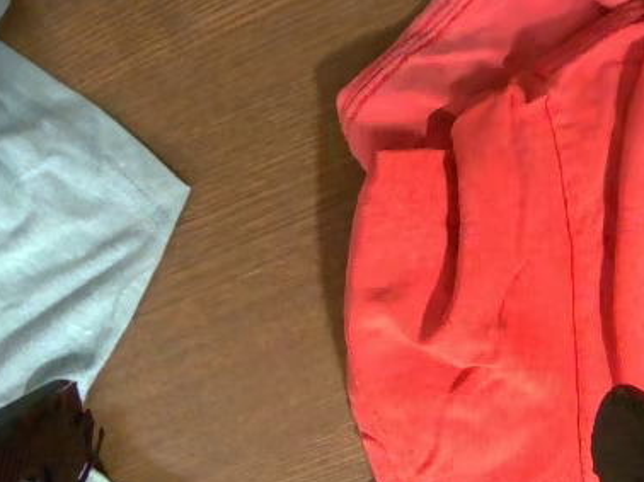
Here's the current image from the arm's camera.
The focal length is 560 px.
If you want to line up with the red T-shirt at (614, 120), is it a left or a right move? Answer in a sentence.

The side of the gripper that the red T-shirt is on is the right.

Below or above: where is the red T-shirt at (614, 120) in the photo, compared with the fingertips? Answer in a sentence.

The red T-shirt at (614, 120) appears above the fingertips in the photo.

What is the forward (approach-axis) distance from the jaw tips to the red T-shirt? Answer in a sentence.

Measured along the approach axis, the fingertips are short of the red T-shirt by 0.163 m.

